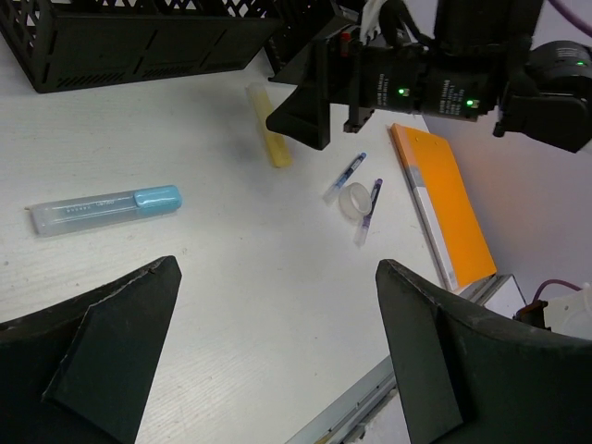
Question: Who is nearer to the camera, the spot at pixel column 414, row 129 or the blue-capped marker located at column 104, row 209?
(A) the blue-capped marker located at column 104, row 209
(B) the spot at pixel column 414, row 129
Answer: A

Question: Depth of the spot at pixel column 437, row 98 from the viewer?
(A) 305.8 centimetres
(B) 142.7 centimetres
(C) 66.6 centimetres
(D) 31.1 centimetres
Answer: D

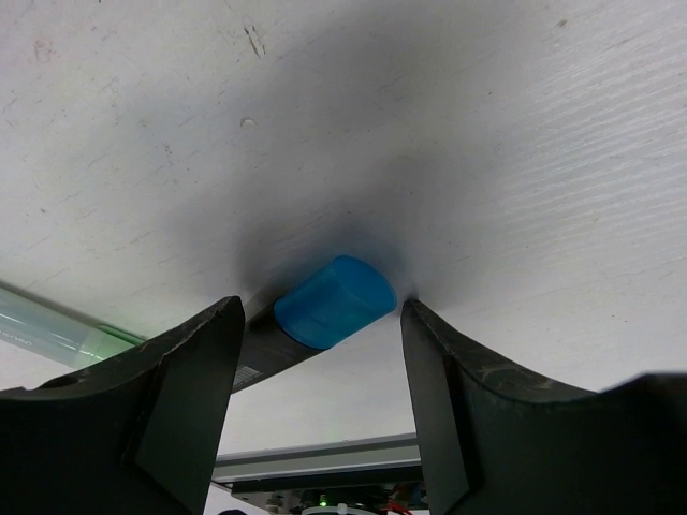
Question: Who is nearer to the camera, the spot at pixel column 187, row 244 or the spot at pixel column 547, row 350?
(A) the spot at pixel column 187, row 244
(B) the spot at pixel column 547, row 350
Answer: A

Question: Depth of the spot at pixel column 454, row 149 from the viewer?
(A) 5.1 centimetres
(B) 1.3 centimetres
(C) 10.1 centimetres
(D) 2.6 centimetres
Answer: C

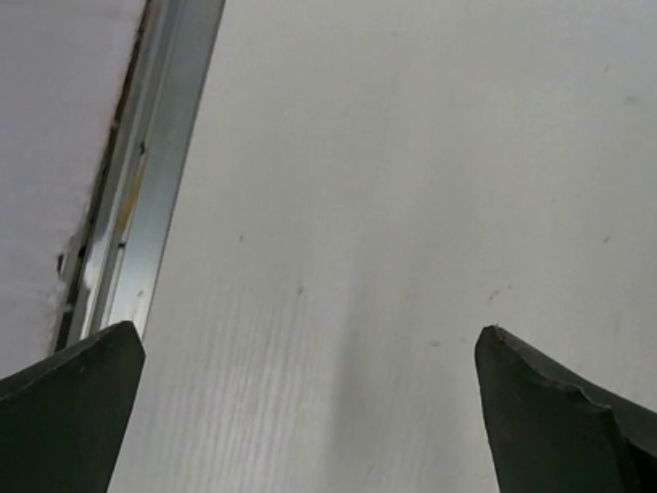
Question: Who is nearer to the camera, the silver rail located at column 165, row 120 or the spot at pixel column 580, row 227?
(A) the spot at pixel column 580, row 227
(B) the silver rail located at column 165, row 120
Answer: A

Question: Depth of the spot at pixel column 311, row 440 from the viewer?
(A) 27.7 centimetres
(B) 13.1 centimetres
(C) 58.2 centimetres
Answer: A

